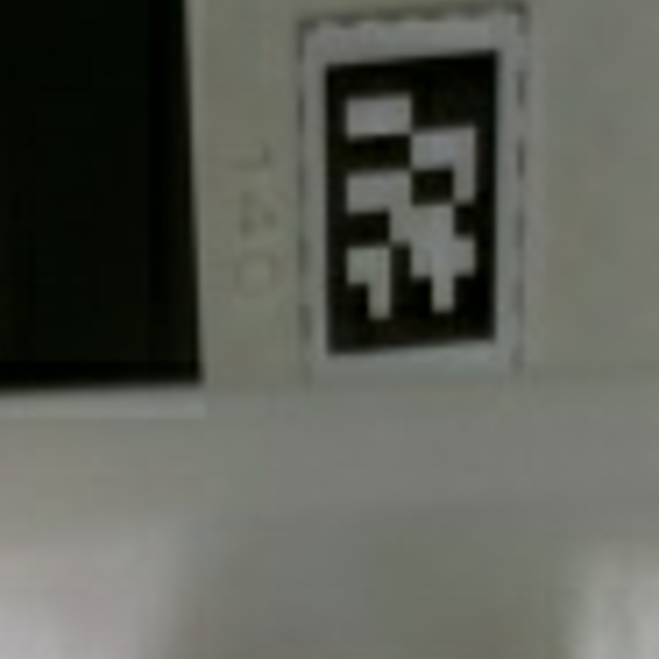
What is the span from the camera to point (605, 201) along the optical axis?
0.131 m

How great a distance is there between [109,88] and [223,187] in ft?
0.059

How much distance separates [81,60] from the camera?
132 mm

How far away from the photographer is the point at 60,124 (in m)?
0.133

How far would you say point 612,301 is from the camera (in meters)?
0.133

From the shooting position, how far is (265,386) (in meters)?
0.130

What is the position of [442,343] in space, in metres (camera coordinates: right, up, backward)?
(0.013, -0.001, -0.132)

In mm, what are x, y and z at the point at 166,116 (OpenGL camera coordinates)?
(-20, 15, -135)

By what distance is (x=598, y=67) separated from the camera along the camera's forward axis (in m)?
0.128

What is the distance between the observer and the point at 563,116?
0.421 feet

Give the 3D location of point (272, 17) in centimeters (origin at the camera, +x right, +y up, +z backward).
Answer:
(-0.6, 1.9, -12.2)

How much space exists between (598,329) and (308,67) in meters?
0.039

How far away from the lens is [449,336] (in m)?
0.132

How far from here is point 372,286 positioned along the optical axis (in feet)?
0.425

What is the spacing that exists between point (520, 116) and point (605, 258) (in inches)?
0.57
